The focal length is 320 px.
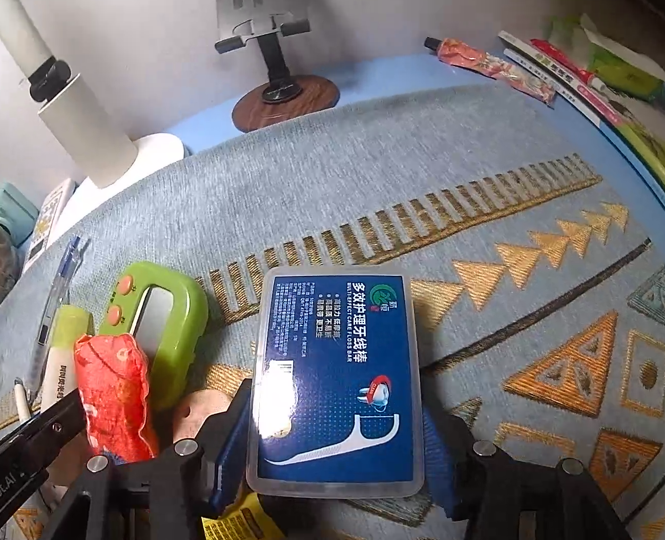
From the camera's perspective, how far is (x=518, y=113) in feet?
0.658

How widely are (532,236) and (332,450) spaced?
0.147m

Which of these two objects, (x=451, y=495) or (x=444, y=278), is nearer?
(x=451, y=495)

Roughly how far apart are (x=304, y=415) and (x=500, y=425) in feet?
0.277

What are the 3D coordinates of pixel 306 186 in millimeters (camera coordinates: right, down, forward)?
(-15, -50, 183)

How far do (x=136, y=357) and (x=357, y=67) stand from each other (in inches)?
11.89

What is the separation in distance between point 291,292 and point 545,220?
0.149 m

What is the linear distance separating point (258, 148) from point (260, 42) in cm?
9.7

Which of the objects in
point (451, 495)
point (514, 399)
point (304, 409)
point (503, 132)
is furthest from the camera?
point (503, 132)

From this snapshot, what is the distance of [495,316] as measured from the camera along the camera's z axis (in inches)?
5.17

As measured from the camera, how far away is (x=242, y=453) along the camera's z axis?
8.0 centimetres

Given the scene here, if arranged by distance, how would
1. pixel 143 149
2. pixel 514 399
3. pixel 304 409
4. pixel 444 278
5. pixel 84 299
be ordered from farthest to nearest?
pixel 143 149, pixel 84 299, pixel 444 278, pixel 514 399, pixel 304 409

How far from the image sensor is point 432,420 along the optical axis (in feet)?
0.274

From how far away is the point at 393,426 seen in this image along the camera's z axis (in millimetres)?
87

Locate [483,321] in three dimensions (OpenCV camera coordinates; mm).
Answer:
(69, 22, 131)

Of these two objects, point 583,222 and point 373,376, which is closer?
point 373,376

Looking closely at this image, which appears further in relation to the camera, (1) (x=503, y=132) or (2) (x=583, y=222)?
(1) (x=503, y=132)

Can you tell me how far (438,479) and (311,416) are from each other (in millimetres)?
43

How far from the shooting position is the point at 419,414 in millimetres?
89

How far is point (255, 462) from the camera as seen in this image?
8.3 centimetres

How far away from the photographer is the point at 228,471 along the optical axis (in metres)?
0.069

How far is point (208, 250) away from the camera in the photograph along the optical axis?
0.163 meters

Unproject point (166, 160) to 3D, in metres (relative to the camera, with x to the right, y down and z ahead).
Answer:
(-0.126, -0.087, 0.208)
